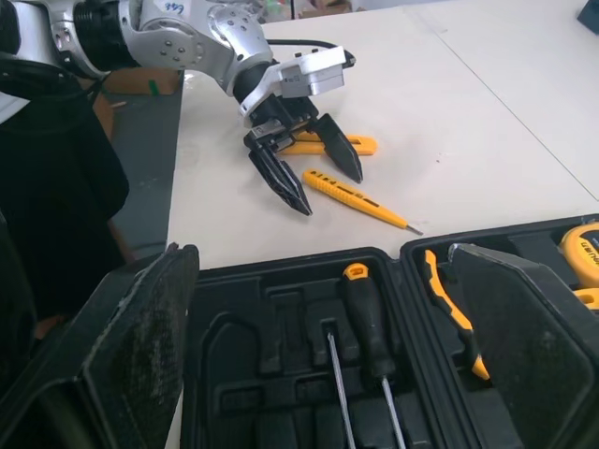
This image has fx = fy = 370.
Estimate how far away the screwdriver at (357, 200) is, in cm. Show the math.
True size ≈ 12.2 cm
Endpoints: (303, 173), (421, 232)
Size in the image = √((421 − 303)² + (232 − 173)²) = 132 px
Depth = focal length × true size ÷ size in the image = 370 × 12.2 ÷ 132 = 34.2 cm
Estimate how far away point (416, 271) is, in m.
0.26
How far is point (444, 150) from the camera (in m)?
0.39
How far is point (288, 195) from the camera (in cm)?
31.9
